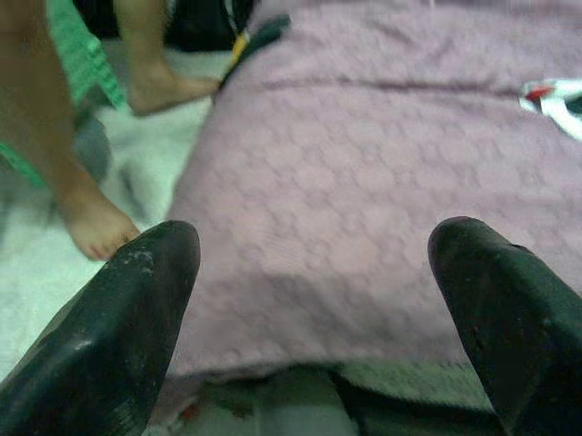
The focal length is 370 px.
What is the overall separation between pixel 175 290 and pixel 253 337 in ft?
0.32

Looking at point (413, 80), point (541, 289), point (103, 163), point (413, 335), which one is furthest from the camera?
point (103, 163)

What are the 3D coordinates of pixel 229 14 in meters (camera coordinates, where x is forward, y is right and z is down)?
(0.983, -0.166, -0.542)

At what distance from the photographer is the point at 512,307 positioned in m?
0.07

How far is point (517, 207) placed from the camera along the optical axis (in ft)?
0.59

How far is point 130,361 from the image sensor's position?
0.06m

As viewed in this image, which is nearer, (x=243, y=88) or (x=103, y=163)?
(x=243, y=88)

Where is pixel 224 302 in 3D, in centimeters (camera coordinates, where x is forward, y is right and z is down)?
(17.1, -3.1, 3.9)

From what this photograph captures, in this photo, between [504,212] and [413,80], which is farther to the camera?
[413,80]

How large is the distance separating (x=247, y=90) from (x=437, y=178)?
0.495 ft

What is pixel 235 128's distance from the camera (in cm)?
23.8

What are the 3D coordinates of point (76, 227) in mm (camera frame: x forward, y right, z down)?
(680, -395, 17)

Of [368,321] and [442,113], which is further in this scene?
[442,113]

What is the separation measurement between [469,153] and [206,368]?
181 millimetres

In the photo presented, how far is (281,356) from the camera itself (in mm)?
173

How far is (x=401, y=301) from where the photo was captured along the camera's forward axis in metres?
0.17

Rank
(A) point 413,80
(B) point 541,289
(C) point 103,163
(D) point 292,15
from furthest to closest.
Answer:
(C) point 103,163 → (D) point 292,15 → (A) point 413,80 → (B) point 541,289

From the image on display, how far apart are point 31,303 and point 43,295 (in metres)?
0.02

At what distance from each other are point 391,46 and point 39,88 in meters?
0.46

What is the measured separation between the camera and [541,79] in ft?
0.84

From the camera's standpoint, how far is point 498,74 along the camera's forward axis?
26.1cm

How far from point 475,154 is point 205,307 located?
165mm

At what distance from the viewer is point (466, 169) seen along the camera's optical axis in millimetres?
198
